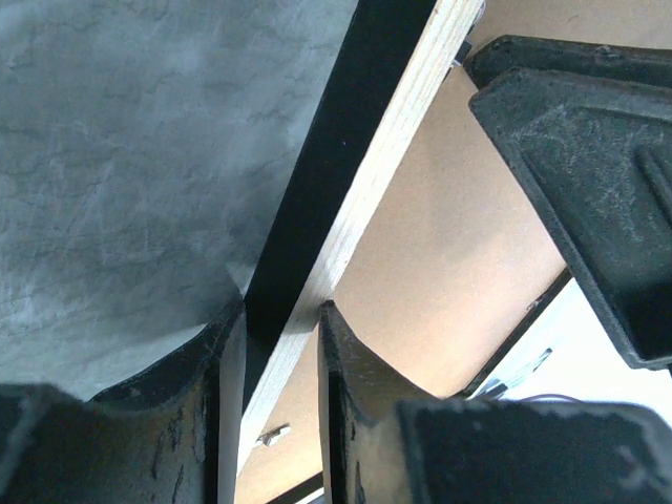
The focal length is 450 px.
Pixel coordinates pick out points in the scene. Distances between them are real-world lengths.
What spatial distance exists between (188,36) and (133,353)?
9.2cm

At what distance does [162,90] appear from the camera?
0.087m

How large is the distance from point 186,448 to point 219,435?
2.4cm

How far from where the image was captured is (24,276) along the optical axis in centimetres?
9.3

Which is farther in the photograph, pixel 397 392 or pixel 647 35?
pixel 647 35

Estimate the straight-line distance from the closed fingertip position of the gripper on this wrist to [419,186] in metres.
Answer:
0.066

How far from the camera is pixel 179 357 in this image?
9.2 centimetres

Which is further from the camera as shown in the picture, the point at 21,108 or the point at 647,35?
the point at 647,35

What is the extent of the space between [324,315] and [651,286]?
0.264 feet

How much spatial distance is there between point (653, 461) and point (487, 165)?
0.171 metres

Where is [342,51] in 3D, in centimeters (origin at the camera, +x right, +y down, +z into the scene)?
(0.2, -4.8, 11.0)

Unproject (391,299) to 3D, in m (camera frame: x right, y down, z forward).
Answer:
(0.025, 0.022, 0.213)

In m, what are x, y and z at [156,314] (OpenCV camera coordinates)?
(-0.051, 0.018, 0.126)

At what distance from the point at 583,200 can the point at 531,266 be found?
0.226 m

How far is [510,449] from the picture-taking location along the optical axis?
0.032 metres

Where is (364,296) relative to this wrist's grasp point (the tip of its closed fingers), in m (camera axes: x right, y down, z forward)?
(0.029, 0.000, 0.046)

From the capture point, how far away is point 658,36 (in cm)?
20.1

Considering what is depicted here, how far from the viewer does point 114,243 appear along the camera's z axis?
0.102m

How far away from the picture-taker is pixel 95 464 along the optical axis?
0.135ft

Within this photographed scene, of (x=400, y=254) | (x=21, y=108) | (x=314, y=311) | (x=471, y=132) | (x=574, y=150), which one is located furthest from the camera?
(x=400, y=254)

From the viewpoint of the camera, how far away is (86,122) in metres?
0.082

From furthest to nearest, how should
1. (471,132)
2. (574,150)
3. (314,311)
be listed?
(471,132) > (314,311) > (574,150)

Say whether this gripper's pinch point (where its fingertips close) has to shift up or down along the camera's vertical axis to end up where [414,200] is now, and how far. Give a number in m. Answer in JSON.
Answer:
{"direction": "up", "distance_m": 0.038}

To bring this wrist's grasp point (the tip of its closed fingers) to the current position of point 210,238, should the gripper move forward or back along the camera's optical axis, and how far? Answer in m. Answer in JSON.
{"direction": "back", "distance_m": 0.027}

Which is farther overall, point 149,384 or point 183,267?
point 183,267

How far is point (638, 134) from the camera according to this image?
0.099m

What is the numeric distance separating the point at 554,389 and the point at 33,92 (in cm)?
95.1
